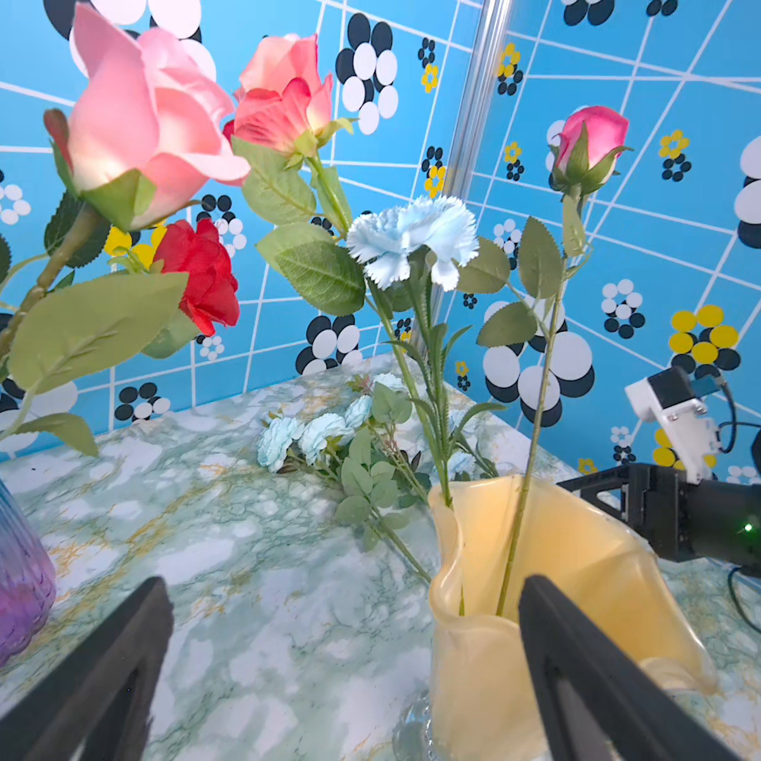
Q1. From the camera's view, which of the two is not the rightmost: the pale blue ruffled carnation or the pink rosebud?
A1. The pale blue ruffled carnation.

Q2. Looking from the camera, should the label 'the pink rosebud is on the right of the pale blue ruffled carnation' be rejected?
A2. No.

